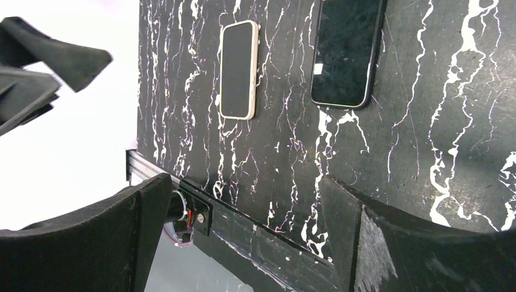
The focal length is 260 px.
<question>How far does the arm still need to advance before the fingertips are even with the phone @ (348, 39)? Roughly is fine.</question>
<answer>Roughly 8 in ahead of the tips.</answer>
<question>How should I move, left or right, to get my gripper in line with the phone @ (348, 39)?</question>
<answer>Hmm, right.</answer>
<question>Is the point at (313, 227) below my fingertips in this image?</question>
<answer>Yes.</answer>
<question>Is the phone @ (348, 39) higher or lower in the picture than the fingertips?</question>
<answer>The phone @ (348, 39) is higher in the picture.</answer>
